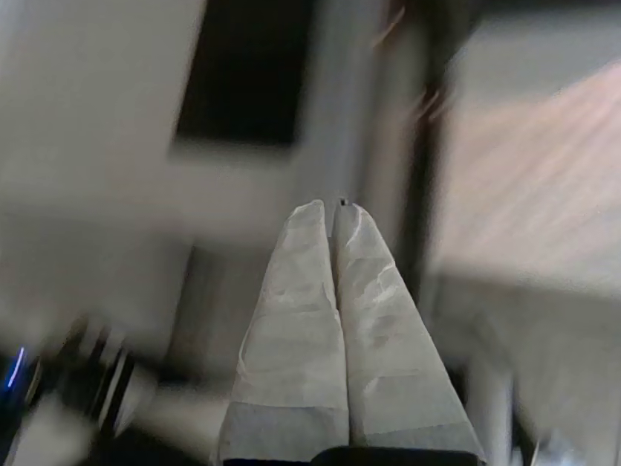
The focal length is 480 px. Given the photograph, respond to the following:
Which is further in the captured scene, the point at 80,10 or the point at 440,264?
the point at 80,10

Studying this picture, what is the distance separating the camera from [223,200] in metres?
0.634

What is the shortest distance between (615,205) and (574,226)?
0.038 meters

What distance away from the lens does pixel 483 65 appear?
1.745ft

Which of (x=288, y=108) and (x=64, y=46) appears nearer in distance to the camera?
(x=288, y=108)

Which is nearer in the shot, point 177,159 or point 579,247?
point 579,247

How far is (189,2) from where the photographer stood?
0.742 m

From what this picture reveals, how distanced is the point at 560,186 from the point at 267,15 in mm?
440

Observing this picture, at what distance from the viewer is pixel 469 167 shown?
516 mm

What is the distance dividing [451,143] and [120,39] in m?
0.587

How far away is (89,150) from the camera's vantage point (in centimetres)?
76.2

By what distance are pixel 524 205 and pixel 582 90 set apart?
127 mm

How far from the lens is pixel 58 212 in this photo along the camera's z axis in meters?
0.763

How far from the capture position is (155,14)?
769 millimetres

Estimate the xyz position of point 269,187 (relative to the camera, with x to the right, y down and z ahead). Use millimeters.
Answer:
(-54, -57, 609)

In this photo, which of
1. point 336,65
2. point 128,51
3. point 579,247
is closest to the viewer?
point 579,247

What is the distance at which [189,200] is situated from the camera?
25.87 inches

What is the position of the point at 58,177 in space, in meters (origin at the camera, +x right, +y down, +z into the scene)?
(-0.428, -0.094, 0.780)

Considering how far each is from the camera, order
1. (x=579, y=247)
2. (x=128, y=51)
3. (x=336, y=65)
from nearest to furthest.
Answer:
(x=579, y=247) → (x=336, y=65) → (x=128, y=51)

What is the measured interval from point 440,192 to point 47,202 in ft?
2.103

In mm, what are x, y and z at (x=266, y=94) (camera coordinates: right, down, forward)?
(-61, -184, 640)

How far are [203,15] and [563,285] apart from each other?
0.610m

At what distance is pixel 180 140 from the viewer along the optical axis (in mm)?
686
